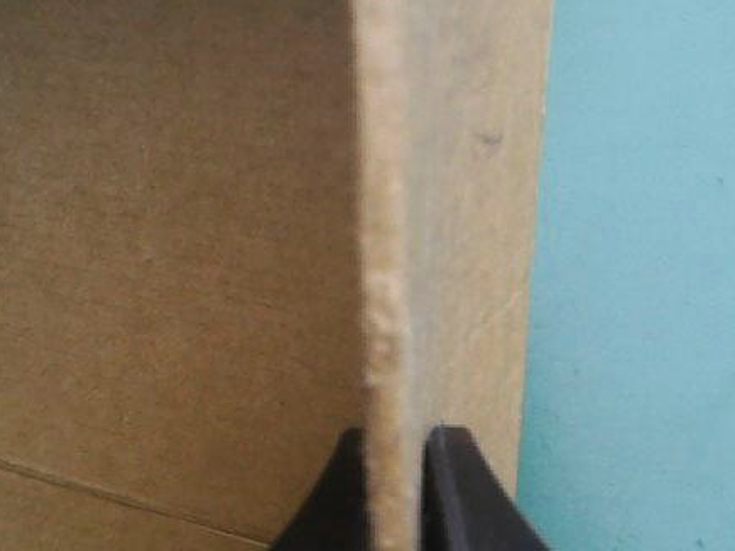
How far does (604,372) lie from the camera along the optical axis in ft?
1.29

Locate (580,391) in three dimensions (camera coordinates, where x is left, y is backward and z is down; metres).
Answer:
(-0.100, -0.391, 0.055)

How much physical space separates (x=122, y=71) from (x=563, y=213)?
0.26 meters

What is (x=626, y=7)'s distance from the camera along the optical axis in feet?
1.47

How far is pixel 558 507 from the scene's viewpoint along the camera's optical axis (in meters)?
0.38

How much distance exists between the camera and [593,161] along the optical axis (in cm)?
42.5

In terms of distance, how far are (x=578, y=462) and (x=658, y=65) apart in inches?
8.31

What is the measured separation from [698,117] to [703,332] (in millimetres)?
113

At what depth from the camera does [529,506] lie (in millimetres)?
380

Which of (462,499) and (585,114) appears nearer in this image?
(462,499)

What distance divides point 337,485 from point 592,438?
0.31m

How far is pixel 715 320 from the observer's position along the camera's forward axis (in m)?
0.39

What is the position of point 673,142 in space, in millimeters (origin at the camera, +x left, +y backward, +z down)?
(-156, -421, -68)

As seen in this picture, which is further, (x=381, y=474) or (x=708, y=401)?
(x=708, y=401)

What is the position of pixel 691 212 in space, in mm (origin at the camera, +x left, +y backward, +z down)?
(-160, -408, -31)

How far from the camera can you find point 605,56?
442mm

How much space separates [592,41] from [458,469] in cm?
39.0

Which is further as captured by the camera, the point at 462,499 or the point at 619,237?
the point at 619,237

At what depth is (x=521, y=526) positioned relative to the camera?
0.09m

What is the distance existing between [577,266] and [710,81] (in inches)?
4.80

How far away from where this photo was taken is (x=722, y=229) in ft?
1.32
